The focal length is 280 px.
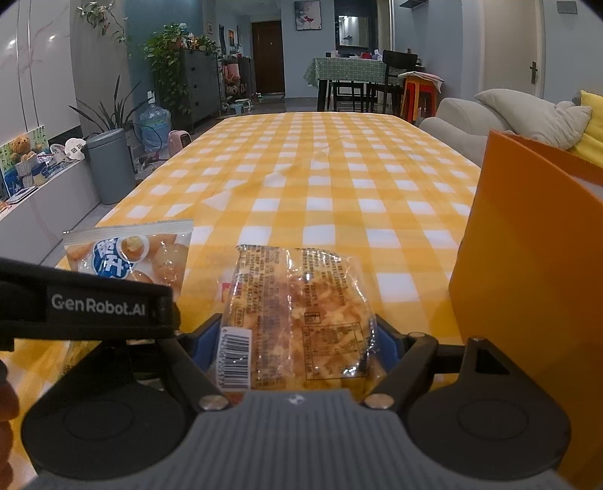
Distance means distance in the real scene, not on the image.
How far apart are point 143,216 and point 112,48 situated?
89.40 inches

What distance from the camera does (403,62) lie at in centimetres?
234.1

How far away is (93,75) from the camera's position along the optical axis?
128.2 cm

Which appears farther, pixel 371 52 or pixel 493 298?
pixel 371 52

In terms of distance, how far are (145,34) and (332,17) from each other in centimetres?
327.4

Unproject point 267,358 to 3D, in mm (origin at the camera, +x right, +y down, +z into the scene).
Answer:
(-12, 40, 104)

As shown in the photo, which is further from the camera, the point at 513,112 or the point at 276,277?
the point at 513,112

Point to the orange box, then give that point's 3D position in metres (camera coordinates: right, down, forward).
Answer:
(528,287), at (0.094, 0.014, 0.086)

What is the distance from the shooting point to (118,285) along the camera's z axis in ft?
0.20

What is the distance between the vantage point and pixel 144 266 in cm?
14.9

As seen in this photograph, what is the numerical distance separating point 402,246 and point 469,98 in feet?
8.32

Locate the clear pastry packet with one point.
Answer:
(298, 317)

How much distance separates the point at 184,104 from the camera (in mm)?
2408

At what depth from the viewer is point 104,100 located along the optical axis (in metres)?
1.47

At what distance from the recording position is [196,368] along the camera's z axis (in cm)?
6.8

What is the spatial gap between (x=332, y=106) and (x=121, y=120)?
2.64 m

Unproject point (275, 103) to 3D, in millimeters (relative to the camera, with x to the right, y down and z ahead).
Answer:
(-360, -2393, 4058)

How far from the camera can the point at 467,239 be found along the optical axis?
0.15m

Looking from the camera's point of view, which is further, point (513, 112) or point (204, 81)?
point (204, 81)
